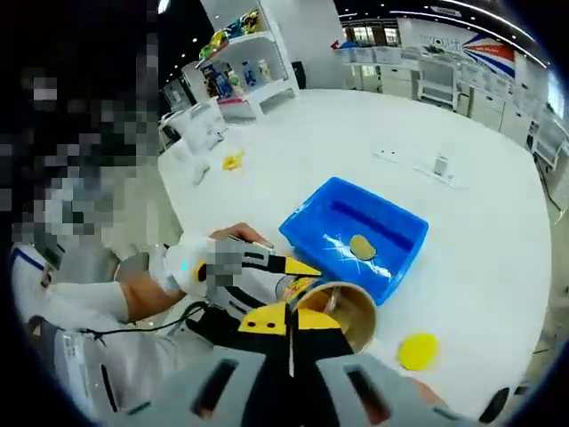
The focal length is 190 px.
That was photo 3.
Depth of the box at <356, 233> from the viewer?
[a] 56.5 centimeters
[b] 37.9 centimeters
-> [b] 37.9 centimeters
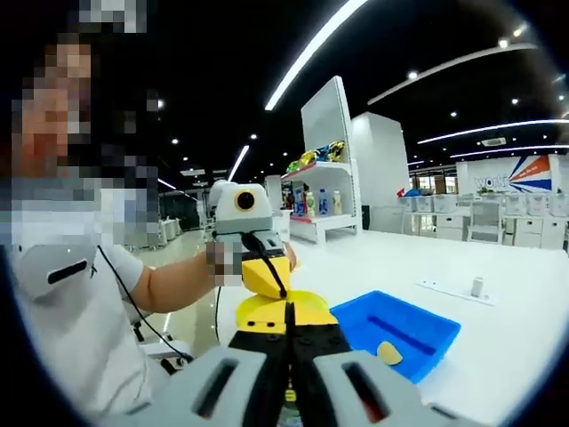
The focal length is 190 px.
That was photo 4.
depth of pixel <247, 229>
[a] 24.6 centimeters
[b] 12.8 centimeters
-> [a] 24.6 centimeters
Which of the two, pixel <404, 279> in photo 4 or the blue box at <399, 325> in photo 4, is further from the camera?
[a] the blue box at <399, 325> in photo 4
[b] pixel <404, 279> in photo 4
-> [b] pixel <404, 279> in photo 4
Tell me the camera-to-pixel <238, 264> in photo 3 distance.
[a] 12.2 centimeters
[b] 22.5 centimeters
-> [b] 22.5 centimeters
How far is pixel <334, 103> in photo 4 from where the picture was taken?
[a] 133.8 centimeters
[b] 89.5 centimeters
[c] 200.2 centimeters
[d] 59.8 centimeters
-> [a] 133.8 centimeters
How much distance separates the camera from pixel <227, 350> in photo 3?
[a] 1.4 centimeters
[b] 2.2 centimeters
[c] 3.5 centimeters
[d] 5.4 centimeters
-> [d] 5.4 centimeters
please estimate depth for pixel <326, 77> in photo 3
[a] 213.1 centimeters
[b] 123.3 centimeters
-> [a] 213.1 centimeters
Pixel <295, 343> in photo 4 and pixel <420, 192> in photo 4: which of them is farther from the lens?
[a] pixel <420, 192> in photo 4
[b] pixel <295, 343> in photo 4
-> [a] pixel <420, 192> in photo 4
